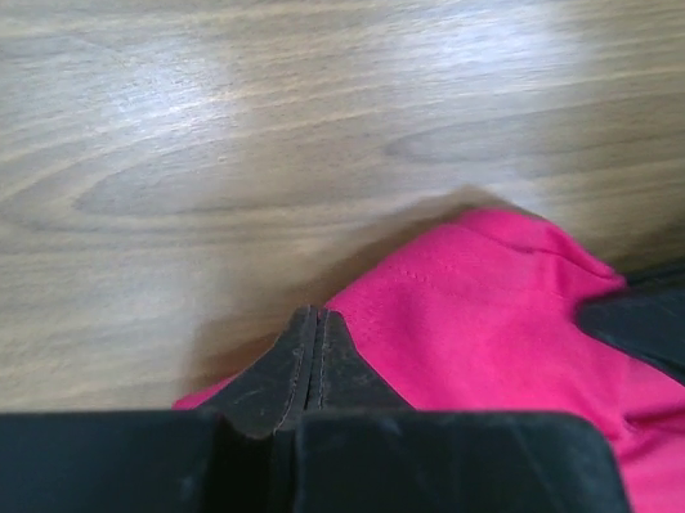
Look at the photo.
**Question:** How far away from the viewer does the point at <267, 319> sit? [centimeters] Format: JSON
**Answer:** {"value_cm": 17.1}

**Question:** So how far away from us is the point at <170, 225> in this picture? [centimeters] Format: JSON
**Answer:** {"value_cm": 15.6}

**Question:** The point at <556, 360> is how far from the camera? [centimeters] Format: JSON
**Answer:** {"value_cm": 18.2}

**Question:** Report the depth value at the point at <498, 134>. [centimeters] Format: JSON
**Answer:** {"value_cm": 16.0}

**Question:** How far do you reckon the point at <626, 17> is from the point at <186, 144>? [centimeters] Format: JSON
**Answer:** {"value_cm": 13.9}

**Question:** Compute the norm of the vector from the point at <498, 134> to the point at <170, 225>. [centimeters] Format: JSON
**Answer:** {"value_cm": 10.7}

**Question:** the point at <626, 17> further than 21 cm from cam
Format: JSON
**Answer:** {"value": false}

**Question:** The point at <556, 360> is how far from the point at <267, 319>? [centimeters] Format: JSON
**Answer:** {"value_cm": 10.5}

